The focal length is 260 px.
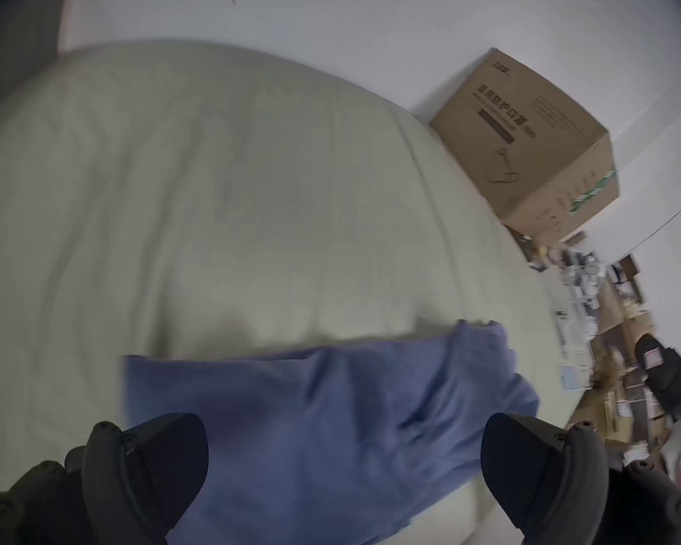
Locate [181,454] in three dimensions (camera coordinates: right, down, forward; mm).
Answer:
(-51, 56, 57)

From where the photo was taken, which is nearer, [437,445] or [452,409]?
[437,445]

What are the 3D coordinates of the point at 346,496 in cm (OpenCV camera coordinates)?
(0.4, 16.5, 14.2)

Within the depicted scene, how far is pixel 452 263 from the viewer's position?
0.387 meters

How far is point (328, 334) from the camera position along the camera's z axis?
21.5cm

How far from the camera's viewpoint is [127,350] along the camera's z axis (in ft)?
0.430

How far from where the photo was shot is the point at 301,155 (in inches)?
13.57

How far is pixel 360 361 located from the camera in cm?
20.7

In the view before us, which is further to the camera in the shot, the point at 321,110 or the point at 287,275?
the point at 321,110

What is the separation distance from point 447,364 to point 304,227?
21.4 centimetres

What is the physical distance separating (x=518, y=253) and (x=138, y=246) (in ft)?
2.825

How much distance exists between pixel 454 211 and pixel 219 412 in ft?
1.795

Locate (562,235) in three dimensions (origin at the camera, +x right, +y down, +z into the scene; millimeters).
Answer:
(963, -190, 847)

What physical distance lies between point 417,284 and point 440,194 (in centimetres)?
31.2

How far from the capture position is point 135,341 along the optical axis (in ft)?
0.451

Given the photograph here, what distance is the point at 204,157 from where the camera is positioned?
10.09 inches

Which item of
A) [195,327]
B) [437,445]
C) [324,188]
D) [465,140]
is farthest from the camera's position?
[465,140]

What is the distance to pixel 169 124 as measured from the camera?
0.261 metres

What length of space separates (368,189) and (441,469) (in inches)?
14.59

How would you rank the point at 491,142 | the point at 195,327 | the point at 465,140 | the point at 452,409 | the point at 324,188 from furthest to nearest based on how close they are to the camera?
1. the point at 465,140
2. the point at 491,142
3. the point at 324,188
4. the point at 452,409
5. the point at 195,327

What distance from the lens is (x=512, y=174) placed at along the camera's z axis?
685 mm

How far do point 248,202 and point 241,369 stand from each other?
0.169m

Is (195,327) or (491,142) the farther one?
(491,142)
